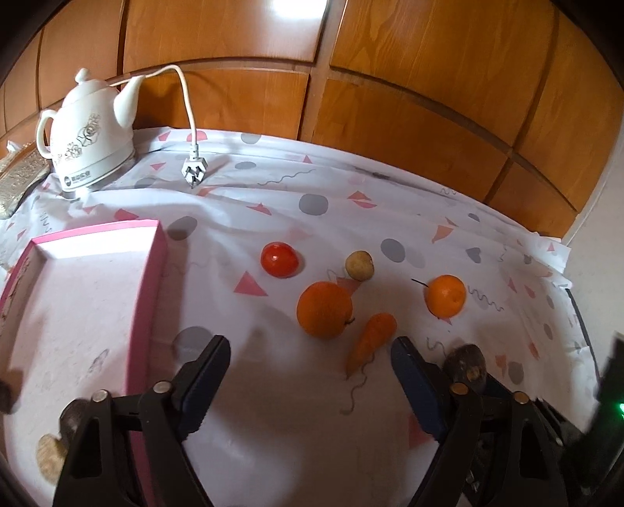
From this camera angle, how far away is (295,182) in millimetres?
293

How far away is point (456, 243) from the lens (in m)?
0.267

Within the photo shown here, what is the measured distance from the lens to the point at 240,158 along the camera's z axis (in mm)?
319

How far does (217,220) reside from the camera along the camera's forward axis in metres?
0.213

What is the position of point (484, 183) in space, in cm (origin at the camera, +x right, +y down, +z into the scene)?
(34.3, -17.4, 35.5)

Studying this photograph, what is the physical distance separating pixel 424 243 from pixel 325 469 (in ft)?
0.836

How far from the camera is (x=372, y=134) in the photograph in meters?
0.332

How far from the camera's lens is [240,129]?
13.27 inches

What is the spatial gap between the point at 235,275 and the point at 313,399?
0.109m

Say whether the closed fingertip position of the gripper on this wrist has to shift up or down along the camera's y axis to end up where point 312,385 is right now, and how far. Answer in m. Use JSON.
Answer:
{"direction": "down", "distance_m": 0.038}

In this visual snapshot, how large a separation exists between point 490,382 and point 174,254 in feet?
0.954

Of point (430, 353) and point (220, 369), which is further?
point (430, 353)

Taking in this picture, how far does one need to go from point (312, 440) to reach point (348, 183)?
0.307 meters

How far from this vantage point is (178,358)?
0.424 ft

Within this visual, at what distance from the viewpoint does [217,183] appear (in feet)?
0.879

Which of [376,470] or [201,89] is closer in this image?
[376,470]

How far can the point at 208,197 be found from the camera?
22.6 cm

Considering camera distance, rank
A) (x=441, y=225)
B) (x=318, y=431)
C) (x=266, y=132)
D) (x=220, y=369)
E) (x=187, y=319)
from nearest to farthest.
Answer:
(x=220, y=369), (x=318, y=431), (x=187, y=319), (x=441, y=225), (x=266, y=132)

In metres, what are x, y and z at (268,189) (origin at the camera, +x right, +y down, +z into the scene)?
(-0.046, -0.090, 0.249)

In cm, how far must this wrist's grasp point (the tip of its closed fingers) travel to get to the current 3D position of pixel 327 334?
2.4

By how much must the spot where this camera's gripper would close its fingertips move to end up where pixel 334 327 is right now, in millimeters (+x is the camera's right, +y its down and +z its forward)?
(16, 1, 19)

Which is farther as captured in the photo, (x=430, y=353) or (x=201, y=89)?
(x=201, y=89)

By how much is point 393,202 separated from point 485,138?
0.243m

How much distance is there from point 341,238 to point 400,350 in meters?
0.158

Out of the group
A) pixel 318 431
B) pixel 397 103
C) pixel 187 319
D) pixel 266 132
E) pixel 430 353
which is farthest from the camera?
pixel 266 132

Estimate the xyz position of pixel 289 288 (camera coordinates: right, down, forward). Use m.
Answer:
(-0.016, 0.013, 0.188)

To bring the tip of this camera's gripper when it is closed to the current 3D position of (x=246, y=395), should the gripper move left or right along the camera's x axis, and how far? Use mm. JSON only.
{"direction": "left", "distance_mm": 38}
